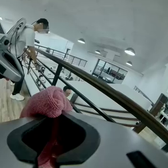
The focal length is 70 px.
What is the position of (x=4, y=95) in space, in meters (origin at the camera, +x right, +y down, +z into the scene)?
(-1.519, 0.296, 0.869)

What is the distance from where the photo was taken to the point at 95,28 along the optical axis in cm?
465.4

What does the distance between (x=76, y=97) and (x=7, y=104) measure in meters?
2.153

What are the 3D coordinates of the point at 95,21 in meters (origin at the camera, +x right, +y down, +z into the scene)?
(1.018, -3.760, 3.808)

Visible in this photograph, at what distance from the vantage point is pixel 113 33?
14.776 ft

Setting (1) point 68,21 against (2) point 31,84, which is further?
(1) point 68,21

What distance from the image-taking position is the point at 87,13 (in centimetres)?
311.3

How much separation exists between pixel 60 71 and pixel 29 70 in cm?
152.7

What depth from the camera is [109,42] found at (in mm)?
6272

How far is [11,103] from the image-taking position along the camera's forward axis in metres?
0.871

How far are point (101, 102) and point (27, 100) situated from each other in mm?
2016

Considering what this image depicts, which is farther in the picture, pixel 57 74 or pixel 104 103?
pixel 104 103

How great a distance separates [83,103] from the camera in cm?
263.8

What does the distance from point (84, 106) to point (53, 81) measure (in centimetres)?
180.5

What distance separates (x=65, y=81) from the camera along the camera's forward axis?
3.007 feet

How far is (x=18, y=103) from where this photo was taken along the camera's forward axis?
0.985 m

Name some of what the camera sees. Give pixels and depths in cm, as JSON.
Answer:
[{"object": "dark wooden handrail", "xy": [119, 94], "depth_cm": 61.9}]

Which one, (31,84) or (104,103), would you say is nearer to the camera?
(31,84)
